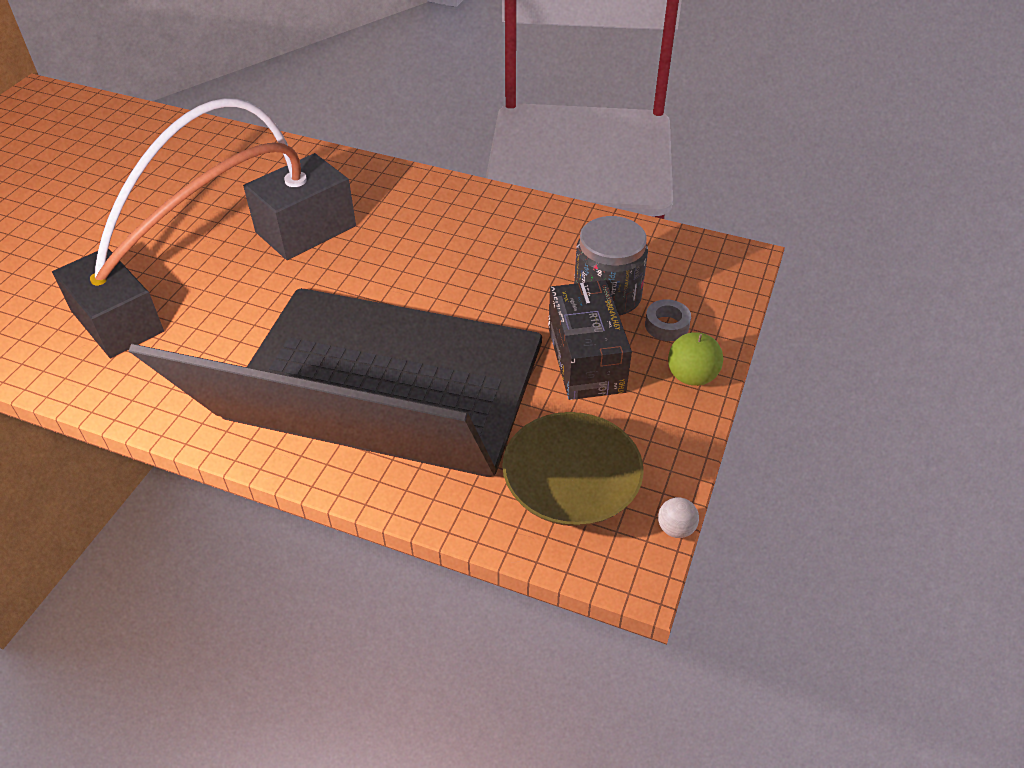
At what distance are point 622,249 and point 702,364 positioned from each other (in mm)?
167

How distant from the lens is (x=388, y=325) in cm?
110.7

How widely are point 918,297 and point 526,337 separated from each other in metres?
1.85

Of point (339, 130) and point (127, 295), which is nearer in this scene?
point (127, 295)

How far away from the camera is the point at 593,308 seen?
3.424ft

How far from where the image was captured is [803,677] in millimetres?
1808

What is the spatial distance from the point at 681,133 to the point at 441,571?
185.1cm

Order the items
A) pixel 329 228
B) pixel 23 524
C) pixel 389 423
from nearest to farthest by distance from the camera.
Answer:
pixel 389 423
pixel 329 228
pixel 23 524

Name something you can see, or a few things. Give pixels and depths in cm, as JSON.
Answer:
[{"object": "laptop", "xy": [376, 364], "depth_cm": 106.2}, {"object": "bowl", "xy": [572, 468], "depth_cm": 97.1}]

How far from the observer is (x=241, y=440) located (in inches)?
39.45

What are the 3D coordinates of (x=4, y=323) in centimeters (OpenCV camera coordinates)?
(-62.4, -7.4, 112.7)

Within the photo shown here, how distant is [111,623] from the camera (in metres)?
1.89

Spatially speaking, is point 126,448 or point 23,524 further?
point 23,524

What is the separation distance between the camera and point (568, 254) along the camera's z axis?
121.6 cm

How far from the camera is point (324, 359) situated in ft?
3.50

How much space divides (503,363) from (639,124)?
4.725 feet

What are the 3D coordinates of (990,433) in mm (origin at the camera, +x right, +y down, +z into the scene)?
(1163, 120, 2228)

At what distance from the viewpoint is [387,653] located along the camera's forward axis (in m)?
1.84
